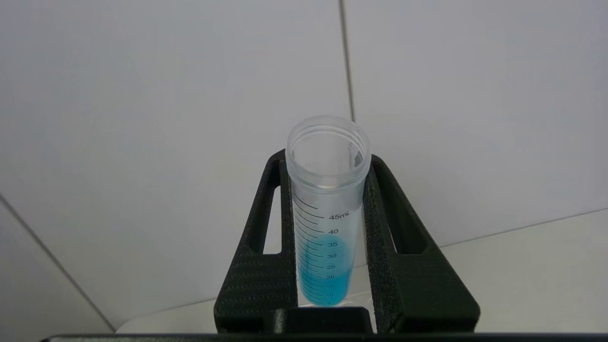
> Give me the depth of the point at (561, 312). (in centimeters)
approx. 37.0 cm
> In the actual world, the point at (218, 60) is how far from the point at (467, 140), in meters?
approx. 0.314 m
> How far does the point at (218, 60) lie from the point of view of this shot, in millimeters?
approx. 304 mm
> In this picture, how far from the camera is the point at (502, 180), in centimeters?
approx. 42.6 cm
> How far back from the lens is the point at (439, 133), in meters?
approx. 0.378 m
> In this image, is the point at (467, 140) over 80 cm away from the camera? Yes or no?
no
